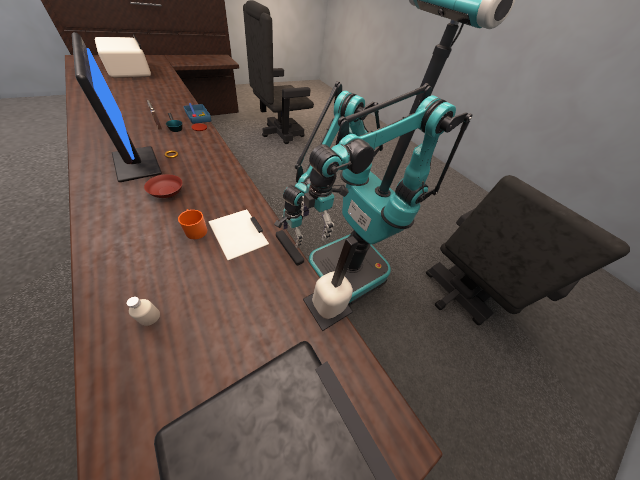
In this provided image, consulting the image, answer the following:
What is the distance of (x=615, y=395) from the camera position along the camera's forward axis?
1.651 m

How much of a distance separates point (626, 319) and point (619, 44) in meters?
2.355

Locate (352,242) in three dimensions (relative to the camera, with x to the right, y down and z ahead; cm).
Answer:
(9.2, 0.7, 65.8)

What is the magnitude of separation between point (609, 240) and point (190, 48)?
4053mm

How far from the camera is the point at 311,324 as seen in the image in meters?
0.946

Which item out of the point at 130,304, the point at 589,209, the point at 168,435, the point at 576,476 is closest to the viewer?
the point at 168,435

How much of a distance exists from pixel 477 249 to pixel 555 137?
212.5cm

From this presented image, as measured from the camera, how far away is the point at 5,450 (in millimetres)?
1113

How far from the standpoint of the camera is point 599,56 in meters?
2.030

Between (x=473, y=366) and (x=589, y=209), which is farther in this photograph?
(x=589, y=209)

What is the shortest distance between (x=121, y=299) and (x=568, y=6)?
3.958 meters

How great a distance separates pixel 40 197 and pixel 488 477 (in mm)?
3923

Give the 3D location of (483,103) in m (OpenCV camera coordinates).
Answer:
(1.994, -1.665, 2.837)

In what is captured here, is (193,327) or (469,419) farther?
(469,419)

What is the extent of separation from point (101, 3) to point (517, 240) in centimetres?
402.6

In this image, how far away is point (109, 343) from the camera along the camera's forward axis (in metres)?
0.812

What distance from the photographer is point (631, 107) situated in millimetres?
1985

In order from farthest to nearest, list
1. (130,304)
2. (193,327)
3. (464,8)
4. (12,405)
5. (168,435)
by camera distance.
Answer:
1. (12,405)
2. (193,327)
3. (130,304)
4. (464,8)
5. (168,435)

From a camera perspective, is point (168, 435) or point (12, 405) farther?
point (12, 405)

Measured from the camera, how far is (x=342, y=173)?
1335mm

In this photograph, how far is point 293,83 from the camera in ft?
15.745

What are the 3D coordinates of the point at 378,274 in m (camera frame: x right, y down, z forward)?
(0.441, 0.260, 1.753)

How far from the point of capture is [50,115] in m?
2.931
